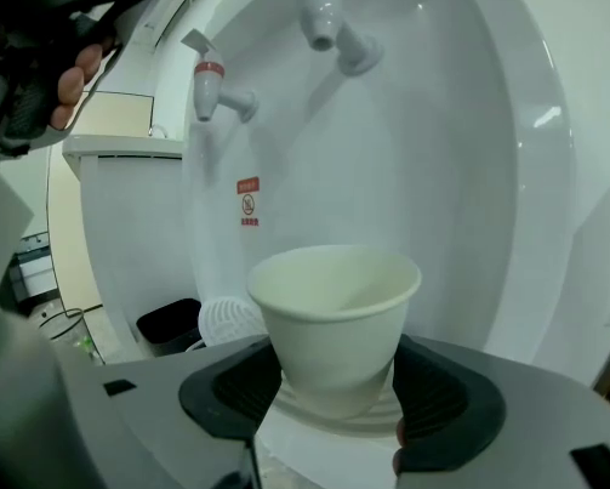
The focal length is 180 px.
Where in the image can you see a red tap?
(211, 85)

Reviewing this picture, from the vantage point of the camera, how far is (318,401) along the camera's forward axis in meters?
0.072

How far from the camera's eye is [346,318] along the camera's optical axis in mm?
52

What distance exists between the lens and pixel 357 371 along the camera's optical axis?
0.062 metres

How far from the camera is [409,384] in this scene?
6.3 cm

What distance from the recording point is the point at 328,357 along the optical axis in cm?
5.9

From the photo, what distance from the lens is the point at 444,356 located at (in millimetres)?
54

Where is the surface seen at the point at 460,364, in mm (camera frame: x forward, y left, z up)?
(45, -55, -45)

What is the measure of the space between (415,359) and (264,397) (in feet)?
0.233

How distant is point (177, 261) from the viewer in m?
0.660

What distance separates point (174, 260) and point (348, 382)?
784 millimetres

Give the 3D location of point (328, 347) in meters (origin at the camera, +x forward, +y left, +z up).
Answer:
(0.057, -0.007, -0.035)

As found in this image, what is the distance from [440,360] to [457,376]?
0.011 m

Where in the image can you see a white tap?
(323, 7)

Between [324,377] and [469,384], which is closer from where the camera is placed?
[469,384]

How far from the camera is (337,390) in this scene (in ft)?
0.218

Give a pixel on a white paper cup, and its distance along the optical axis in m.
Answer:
(336,324), 0.053 m

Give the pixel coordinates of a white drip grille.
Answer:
[227,320]
